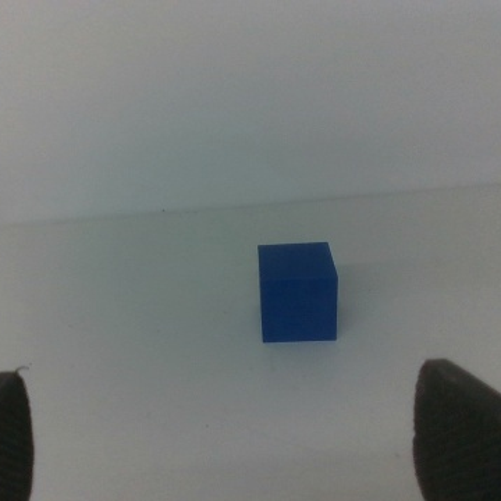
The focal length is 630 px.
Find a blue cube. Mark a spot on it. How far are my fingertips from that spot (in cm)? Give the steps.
Where the fingertips would meet: at (228, 405), depth ≈ 11.9 cm
Blue cube: at (299, 273), depth ≈ 40.4 cm
Ahead = object depth − fingertip depth = 40.4 − 11.9 = 28.5 cm
Right of the fingertips ≈ 5.5 cm
Down from the fingertips ≈ -1.6 cm
Distance = √(ahead² + right² + down²) = √(28.5² + 5.5² + (-1.6)²) = 29.1 cm
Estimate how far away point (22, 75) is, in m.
0.57
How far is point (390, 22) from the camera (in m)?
0.56
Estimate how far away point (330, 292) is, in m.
0.41
